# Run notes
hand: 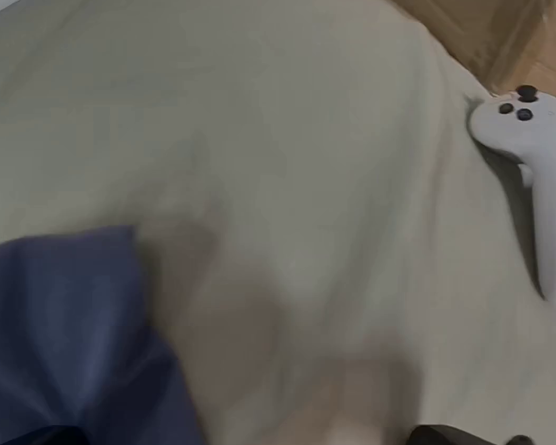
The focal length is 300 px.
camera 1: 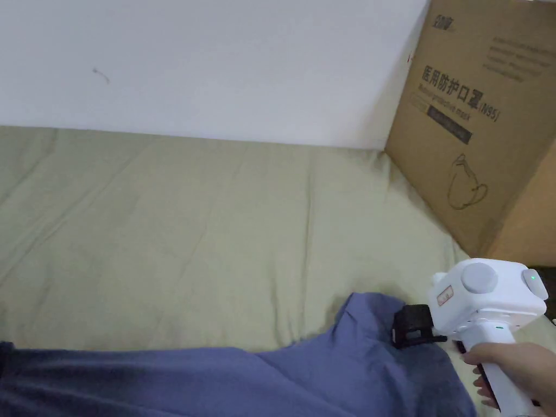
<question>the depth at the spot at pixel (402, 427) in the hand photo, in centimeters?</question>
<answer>7.5</answer>
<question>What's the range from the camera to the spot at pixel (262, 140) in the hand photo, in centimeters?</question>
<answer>12.4</answer>
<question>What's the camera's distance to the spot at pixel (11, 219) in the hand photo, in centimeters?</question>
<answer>10.0</answer>
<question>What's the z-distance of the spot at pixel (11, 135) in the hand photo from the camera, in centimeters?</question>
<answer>12.7</answer>
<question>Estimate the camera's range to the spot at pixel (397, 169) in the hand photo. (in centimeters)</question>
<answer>12.3</answer>
